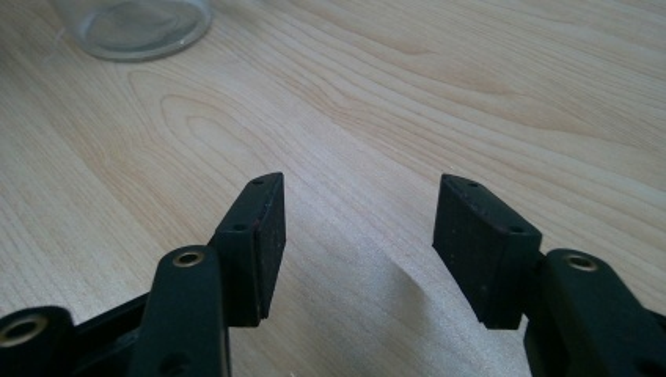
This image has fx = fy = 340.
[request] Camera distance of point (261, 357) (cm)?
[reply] Depth: 10.1 centimeters.
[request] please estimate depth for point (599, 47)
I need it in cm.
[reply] Depth: 20.7 centimeters.
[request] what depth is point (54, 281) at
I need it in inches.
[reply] Close to 4.4 inches.
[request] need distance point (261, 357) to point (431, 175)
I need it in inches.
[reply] About 3.7 inches apart.
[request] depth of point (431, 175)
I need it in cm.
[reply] Its depth is about 14.4 centimeters.
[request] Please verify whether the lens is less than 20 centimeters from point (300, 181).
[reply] yes
